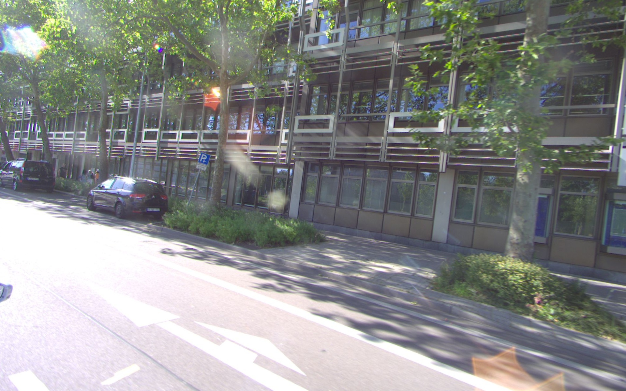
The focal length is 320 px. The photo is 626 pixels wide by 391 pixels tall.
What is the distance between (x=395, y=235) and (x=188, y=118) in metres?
20.7

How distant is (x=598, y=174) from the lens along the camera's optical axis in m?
10.9

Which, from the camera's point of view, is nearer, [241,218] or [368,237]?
[241,218]

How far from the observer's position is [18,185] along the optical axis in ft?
59.6

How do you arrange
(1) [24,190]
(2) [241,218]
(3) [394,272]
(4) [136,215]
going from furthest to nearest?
(1) [24,190] > (4) [136,215] > (2) [241,218] > (3) [394,272]

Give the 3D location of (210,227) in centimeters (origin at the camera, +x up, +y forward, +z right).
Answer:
(-73, 1025, -332)

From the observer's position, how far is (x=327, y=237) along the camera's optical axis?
13.0m

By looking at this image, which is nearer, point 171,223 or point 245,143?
point 171,223

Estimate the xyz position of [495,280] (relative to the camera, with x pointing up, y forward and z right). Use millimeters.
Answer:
(-1496, 6604, 3712)

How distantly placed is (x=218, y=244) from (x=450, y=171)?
9629 mm

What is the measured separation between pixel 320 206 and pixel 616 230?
11.3 meters

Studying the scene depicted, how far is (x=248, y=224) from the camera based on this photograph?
1103 cm

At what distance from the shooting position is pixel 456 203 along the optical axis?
1336 cm

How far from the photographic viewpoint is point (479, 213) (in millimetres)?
12876

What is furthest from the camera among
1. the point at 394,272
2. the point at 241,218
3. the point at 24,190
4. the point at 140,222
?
the point at 24,190

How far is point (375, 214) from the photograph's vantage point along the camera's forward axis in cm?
1491

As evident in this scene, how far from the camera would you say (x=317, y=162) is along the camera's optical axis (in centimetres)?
1695

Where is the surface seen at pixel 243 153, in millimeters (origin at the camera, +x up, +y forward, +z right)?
(3419, 22706, -4986)

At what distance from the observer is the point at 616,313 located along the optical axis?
6775mm

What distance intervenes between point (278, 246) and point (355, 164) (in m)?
7.20

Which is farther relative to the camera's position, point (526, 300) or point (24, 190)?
point (24, 190)

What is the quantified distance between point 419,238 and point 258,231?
7.53 meters

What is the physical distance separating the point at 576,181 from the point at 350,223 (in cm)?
914
